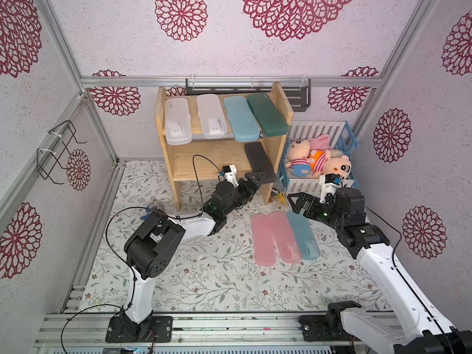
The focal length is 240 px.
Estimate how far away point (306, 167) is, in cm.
106.1
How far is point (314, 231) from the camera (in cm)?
97.8
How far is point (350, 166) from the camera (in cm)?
101.2
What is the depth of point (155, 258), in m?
0.511
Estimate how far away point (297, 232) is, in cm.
96.4
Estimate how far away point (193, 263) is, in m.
0.897
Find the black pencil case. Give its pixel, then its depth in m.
(263, 171), 0.837 m
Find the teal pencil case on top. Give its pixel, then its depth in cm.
(245, 128), 70.3 cm
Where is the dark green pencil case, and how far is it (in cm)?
(271, 123), 71.3 cm
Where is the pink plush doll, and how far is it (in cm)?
(300, 160), 105.4 cm
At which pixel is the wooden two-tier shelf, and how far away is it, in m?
(278, 95), 0.773 m
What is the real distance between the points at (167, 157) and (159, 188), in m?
0.369
